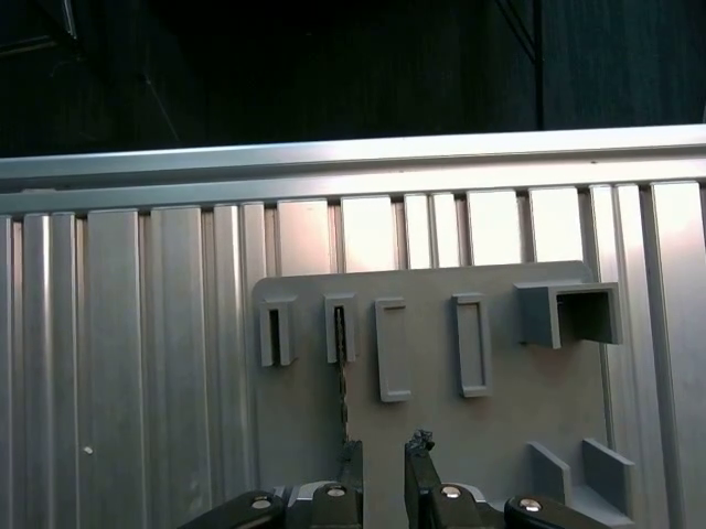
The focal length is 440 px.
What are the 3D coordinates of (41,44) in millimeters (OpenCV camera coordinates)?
(-781, -570, 1090)

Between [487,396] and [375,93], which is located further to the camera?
[375,93]

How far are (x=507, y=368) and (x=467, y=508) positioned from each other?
0.164 meters

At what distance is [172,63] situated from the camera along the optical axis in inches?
43.02

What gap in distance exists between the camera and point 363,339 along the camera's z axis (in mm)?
261

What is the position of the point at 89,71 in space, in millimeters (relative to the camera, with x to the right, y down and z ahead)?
(-657, -502, 1087)

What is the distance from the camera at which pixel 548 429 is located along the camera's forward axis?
26.0 centimetres

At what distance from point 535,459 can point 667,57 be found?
51.95 inches

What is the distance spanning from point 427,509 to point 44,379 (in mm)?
250

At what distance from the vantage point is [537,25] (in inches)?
37.28

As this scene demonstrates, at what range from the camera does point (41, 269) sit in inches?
10.47

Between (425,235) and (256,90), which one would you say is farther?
(256,90)

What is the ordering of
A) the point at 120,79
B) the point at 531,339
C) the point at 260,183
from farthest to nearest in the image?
the point at 120,79, the point at 260,183, the point at 531,339

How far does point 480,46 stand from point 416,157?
1.019 m

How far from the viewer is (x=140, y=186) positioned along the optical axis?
0.890 feet

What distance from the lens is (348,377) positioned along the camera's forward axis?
260 millimetres

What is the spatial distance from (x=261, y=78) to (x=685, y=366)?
1.077 metres

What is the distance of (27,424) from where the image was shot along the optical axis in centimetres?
26.1

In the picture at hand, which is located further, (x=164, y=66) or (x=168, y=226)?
(x=164, y=66)

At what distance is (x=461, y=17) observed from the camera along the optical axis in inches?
43.95

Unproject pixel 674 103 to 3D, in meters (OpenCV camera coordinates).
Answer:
(0.838, -0.434, 1.121)

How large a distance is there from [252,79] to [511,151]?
0.978m

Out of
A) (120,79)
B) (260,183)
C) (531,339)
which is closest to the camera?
(531,339)
